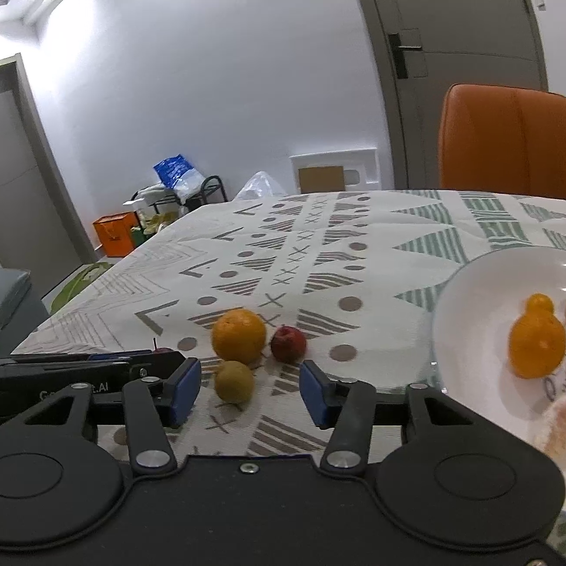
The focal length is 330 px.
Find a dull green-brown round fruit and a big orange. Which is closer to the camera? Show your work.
Dull green-brown round fruit: at (234, 382), depth ≈ 19.1 cm
Big orange: at (238, 335), depth ≈ 21.3 cm
Compare the depths: 19.1 < 21.3
Closer to the camera: dull green-brown round fruit
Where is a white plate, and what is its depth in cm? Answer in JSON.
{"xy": [478, 307], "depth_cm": 17.4}
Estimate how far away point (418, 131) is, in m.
1.260
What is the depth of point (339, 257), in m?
0.297
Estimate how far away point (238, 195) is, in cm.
164.8
